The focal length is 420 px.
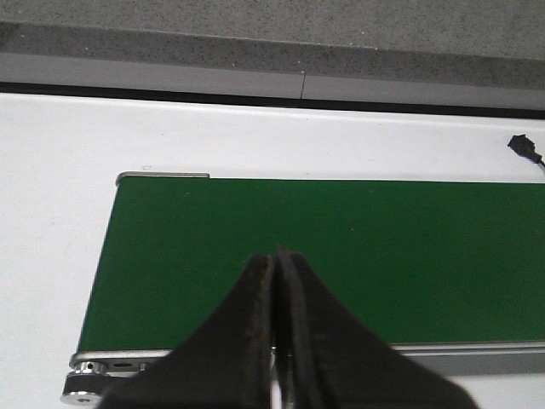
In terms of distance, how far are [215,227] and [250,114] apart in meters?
0.24

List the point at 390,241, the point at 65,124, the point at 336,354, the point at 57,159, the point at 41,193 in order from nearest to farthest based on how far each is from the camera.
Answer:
the point at 336,354 < the point at 390,241 < the point at 41,193 < the point at 57,159 < the point at 65,124

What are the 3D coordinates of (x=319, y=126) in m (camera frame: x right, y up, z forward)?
(0.060, 0.076, 0.536)

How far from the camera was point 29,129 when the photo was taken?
1.595 ft

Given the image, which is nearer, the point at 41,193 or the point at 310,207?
the point at 310,207

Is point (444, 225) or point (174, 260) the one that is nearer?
point (174, 260)

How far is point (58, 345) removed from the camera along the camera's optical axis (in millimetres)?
334

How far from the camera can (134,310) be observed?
0.29 metres

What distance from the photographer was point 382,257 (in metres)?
0.33

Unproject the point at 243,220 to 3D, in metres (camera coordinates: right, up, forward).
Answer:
(-0.024, -0.029, 0.347)

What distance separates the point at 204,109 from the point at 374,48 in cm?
22.0

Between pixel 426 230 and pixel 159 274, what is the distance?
0.720 feet

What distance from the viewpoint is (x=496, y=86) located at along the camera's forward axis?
1.750 ft

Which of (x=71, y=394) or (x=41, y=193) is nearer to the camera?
(x=71, y=394)

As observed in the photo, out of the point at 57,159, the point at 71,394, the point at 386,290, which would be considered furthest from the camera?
the point at 57,159

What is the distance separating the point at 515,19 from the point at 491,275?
1.321ft

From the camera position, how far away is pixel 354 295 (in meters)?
0.31

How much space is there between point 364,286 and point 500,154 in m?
0.32

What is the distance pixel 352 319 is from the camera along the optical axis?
0.08 m

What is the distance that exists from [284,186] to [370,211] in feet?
0.26

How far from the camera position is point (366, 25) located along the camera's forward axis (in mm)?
516

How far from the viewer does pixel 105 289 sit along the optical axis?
0.979ft

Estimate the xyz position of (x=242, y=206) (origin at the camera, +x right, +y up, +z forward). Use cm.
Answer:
(-2.6, -1.8, 35.6)
